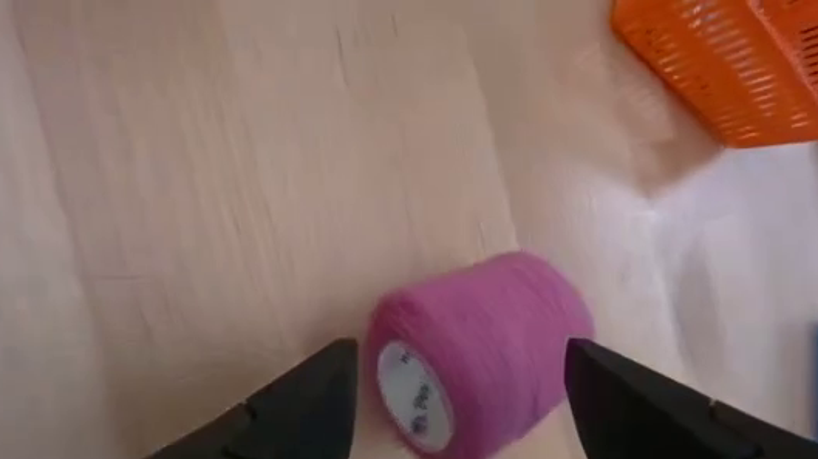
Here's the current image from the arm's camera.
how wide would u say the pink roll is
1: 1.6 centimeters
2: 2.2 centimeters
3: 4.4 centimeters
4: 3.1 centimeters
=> 3
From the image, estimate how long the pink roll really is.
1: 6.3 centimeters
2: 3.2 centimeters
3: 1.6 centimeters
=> 1
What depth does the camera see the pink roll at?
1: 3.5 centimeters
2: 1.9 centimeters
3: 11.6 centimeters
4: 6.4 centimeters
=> 3
